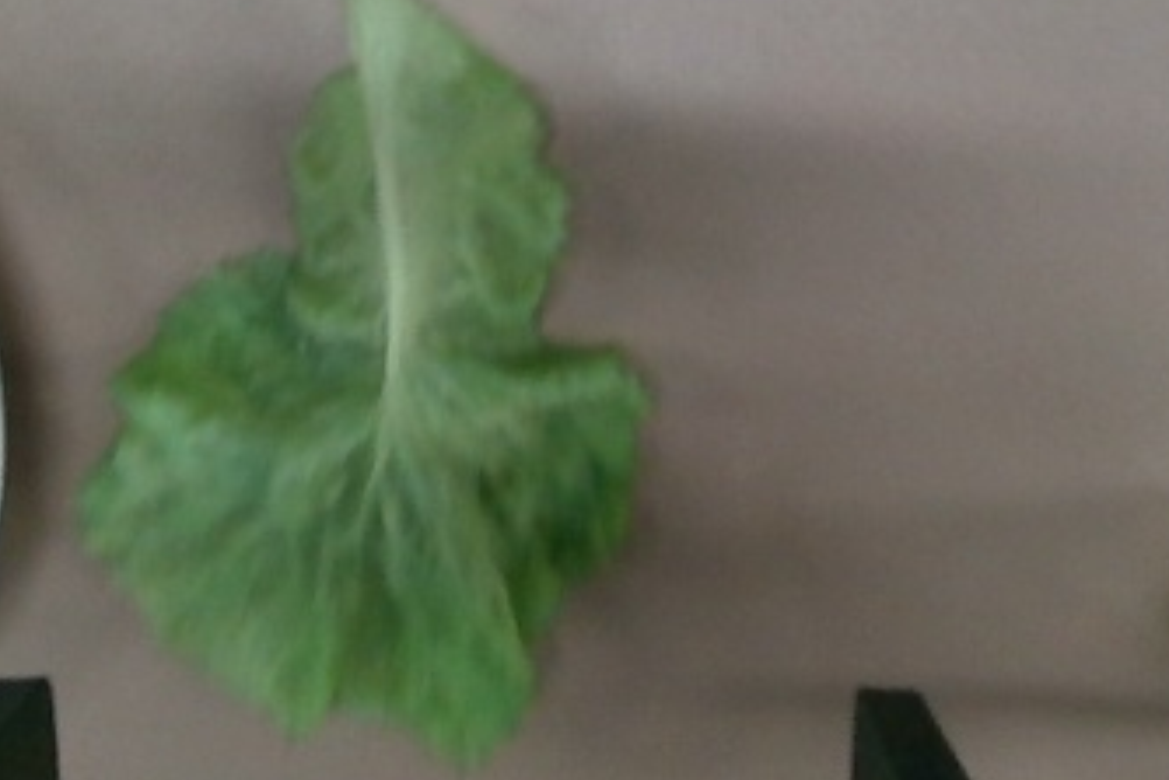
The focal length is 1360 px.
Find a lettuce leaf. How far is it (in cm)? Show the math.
Location: (358, 484)
Edge pixels: (236, 691), (542, 160)
Apparent size = sqrt((542 - 236)^2 + (691 - 160)^2) = 613 px
True size: about 14.0 cm
Distance from the camera = focal length * true size / apparent size = 1360 * 14.0 / 613 = 31.1 cm
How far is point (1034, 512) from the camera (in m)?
0.311
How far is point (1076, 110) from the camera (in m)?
0.292
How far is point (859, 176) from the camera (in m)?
0.297
